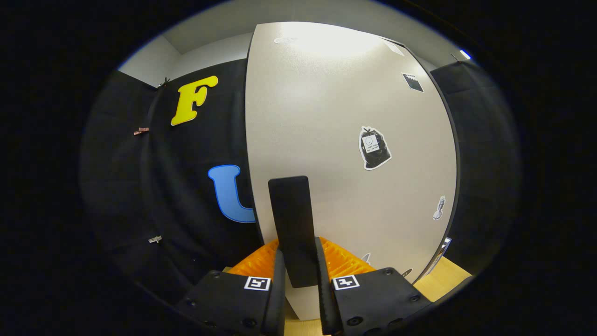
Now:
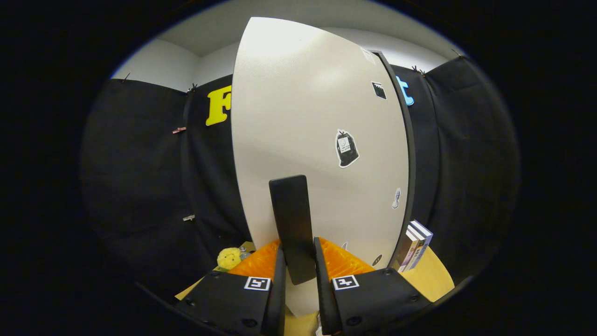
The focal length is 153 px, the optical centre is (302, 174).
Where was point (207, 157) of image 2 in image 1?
[170, 164]
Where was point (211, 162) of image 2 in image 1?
[174, 170]
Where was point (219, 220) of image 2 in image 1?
[188, 241]
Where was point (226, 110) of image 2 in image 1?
[197, 107]
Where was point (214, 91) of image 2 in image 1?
[187, 84]
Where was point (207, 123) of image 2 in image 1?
[172, 122]
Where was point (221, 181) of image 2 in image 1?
[186, 194]
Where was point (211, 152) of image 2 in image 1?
[173, 157]
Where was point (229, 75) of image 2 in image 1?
[204, 69]
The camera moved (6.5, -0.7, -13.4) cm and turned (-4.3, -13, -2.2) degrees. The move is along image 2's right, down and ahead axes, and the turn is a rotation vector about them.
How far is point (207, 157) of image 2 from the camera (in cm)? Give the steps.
Match in image 1: (170, 164)
Lens distortion: too large to triangulate
Depth ≈ 78.1 cm
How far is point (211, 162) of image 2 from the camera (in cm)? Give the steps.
Match in image 1: (174, 170)
Lens distortion: too large to triangulate
Depth ≈ 78.3 cm
